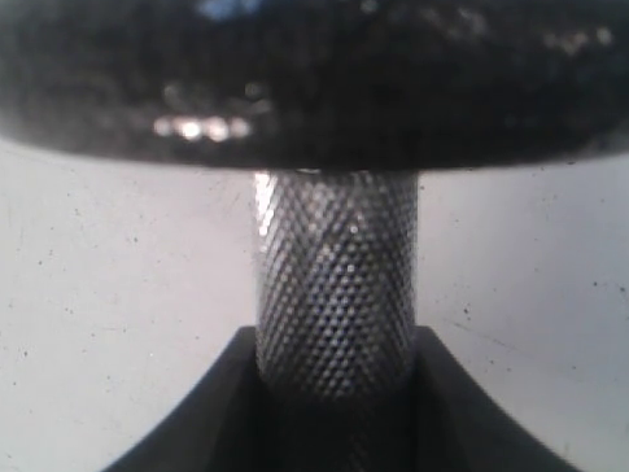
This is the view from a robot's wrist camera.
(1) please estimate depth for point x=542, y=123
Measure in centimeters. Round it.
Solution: 7
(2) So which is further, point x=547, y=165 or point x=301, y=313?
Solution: point x=547, y=165
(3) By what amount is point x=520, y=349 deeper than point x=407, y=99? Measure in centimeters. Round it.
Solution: 10
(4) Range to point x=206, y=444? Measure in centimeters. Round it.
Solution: 8
